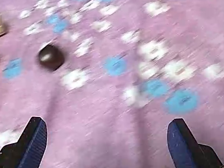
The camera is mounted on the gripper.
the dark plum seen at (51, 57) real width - 0.026 metres
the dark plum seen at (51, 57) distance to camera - 0.233 metres
